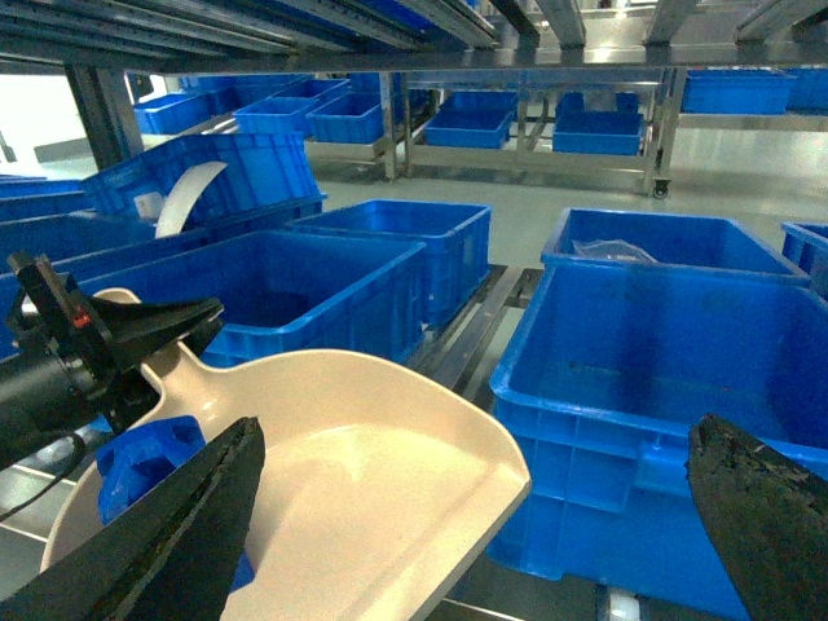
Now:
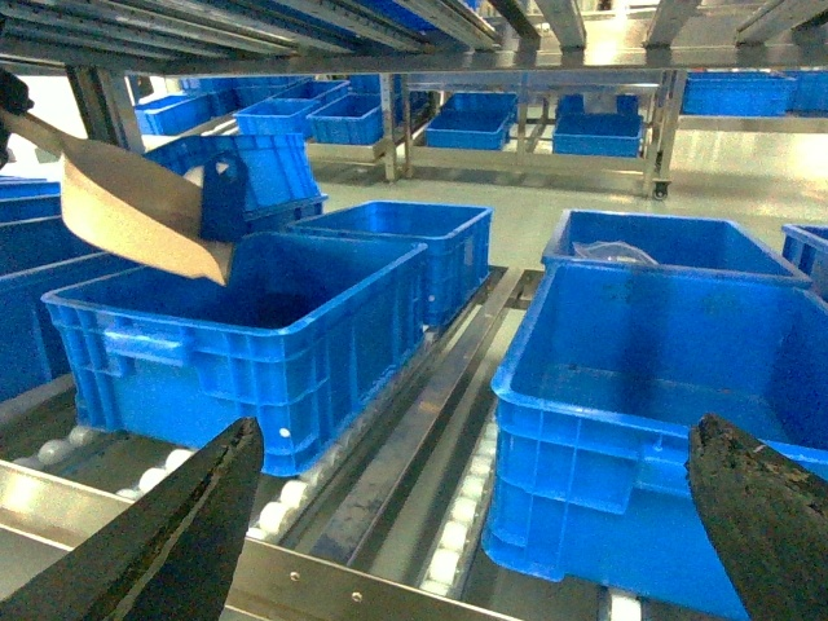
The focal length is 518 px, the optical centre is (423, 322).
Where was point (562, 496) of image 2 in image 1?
[560, 494]
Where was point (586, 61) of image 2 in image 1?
[586, 59]
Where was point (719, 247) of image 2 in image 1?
[720, 246]
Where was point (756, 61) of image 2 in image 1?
[756, 59]
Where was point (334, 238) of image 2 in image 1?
[333, 237]
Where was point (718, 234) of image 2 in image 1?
[719, 233]
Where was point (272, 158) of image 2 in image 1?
[271, 157]
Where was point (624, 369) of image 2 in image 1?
[623, 368]
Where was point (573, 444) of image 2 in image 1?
[572, 443]
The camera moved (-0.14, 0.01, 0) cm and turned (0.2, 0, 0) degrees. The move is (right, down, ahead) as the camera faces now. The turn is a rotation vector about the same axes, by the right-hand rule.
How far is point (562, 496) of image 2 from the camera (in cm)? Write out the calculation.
In image 1: (560, 494)
Lens distortion: small
Without the rotation = (560, 494) rotated by (-0.2, 0, 0) degrees = (560, 496)
Shift in x = 560 - 562 = -2 px, too small to triangulate
Depth ≈ 39.2 cm
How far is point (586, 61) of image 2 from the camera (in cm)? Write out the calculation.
In image 1: (586, 59)
Lens distortion: small
Without the rotation = (586, 59) rotated by (-0.2, 0, 0) degrees = (586, 61)
Shift in x = 586 - 586 = 0 px, too small to triangulate
Depth ≈ 97.8 cm
